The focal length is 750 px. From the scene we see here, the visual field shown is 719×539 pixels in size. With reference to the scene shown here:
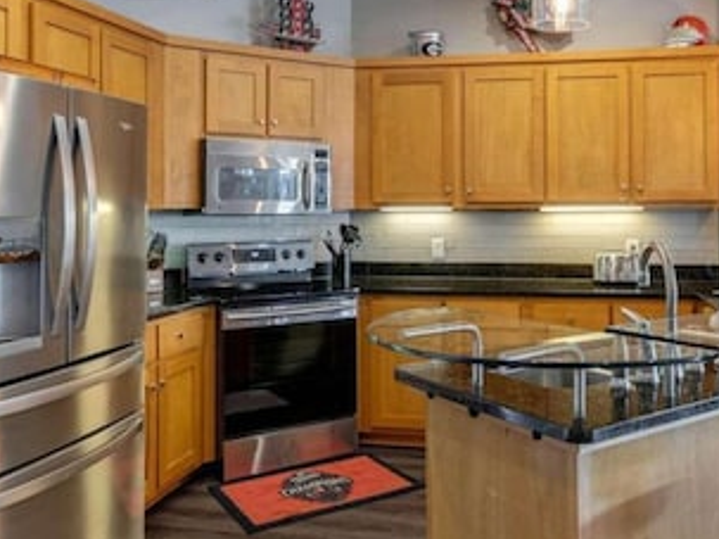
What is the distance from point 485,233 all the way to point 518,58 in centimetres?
114

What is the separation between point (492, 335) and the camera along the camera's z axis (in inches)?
81.3

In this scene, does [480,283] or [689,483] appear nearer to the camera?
[689,483]

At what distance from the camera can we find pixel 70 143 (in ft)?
8.29

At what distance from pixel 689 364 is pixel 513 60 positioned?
2.78 meters

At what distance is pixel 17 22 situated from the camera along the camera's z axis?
3019 millimetres

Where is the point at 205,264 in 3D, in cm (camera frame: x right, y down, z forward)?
(-85, -4, 435)

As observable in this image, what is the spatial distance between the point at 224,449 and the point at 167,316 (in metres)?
0.81

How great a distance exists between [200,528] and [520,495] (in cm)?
206

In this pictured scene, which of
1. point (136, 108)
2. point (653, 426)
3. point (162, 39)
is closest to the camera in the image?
point (653, 426)

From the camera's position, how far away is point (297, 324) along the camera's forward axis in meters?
4.08

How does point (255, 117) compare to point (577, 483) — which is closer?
point (577, 483)

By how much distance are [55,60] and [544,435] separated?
2.59 meters

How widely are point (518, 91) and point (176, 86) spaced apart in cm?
194

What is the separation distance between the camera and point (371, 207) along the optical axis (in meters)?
4.67

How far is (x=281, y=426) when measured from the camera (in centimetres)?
412

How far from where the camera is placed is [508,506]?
1.91m

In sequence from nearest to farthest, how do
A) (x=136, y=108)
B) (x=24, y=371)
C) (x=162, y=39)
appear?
1. (x=24, y=371)
2. (x=136, y=108)
3. (x=162, y=39)

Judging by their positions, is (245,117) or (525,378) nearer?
(525,378)

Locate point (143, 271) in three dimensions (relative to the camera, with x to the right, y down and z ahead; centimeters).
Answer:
(-83, 0, 305)

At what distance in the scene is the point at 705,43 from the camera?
420 centimetres

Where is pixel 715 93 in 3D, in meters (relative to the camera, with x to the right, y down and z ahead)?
(2.04, -1.00, 4.04)

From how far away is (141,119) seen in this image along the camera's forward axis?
2.96 metres
